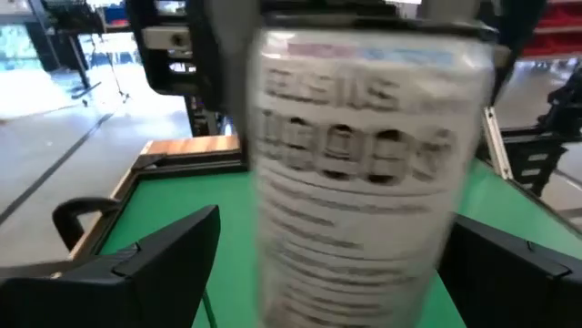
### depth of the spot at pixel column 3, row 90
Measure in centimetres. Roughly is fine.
The camera sees the spot at pixel column 3, row 90 at a depth of 329 centimetres.

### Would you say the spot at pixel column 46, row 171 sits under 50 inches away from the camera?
No.

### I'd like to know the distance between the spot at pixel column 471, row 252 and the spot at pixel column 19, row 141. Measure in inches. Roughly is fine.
The estimated distance from the spot at pixel column 19, row 141 to the spot at pixel column 471, row 252 is 146 inches.

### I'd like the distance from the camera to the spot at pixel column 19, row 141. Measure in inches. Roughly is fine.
The distance between the lens and the spot at pixel column 19, row 141 is 107 inches.

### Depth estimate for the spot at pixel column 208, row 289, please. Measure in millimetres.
From the lens, the spot at pixel column 208, row 289 is about 398 millimetres away.

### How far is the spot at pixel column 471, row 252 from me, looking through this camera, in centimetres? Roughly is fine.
The z-distance from the camera to the spot at pixel column 471, row 252 is 8 centimetres.

